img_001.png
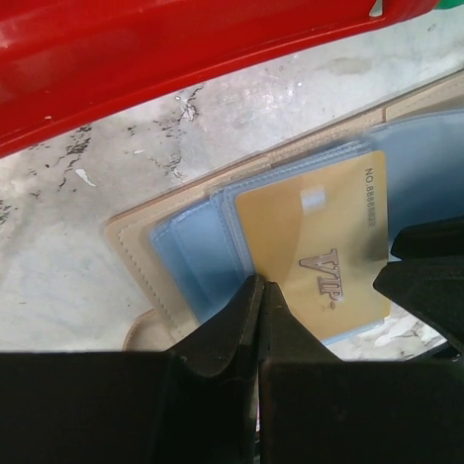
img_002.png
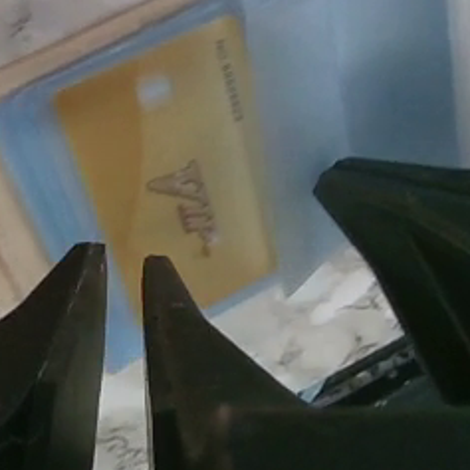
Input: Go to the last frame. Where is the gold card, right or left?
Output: Left
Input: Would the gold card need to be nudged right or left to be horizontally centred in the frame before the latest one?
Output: Left
